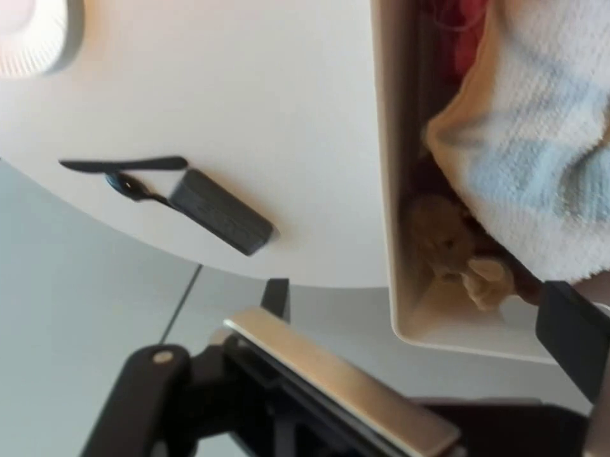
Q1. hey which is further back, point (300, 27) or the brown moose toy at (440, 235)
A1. Point (300, 27) is the more distant one.

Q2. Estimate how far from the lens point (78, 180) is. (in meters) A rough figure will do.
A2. Somewhere near 0.66 m.

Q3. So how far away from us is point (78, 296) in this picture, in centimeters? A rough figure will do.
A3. I'd say 107 cm.

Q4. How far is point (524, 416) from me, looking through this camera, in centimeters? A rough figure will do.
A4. The camera is 9 cm from point (524, 416).

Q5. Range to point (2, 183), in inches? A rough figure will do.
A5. Point (2, 183) sits about 59 in away.

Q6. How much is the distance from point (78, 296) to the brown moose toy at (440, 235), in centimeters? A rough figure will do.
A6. approx 96 cm

